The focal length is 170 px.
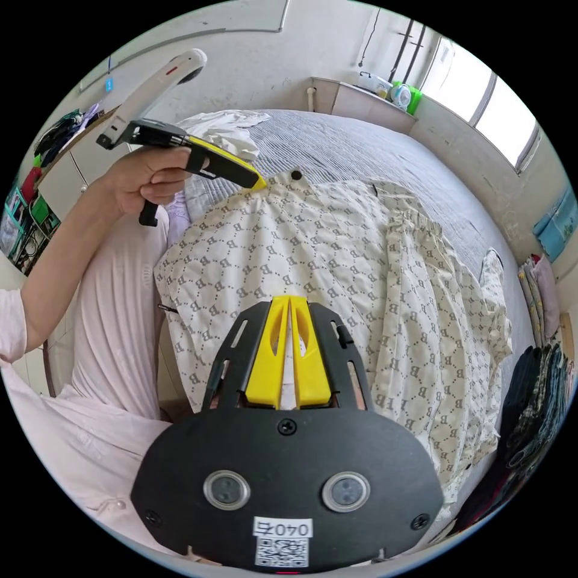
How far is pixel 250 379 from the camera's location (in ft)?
0.21

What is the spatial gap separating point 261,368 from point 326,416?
35 millimetres

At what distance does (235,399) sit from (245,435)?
1.7 cm

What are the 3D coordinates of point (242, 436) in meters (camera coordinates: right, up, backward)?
(-0.015, -0.044, -0.040)

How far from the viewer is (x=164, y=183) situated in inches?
4.87

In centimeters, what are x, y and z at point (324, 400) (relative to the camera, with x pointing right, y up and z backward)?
(1.4, -4.1, -5.8)

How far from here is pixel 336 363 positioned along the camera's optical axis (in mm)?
70

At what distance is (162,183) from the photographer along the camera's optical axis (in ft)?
0.40

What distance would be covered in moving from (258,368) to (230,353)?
0.052 ft

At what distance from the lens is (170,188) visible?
131 millimetres

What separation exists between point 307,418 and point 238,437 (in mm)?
23

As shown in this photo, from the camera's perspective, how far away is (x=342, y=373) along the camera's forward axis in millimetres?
66

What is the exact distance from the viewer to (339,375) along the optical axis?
65mm

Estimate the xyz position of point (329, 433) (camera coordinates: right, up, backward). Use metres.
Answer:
(0.013, -0.043, -0.041)

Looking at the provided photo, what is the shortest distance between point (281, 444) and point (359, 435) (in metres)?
0.03

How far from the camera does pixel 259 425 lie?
44mm

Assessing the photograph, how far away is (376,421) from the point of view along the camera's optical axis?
0.04m
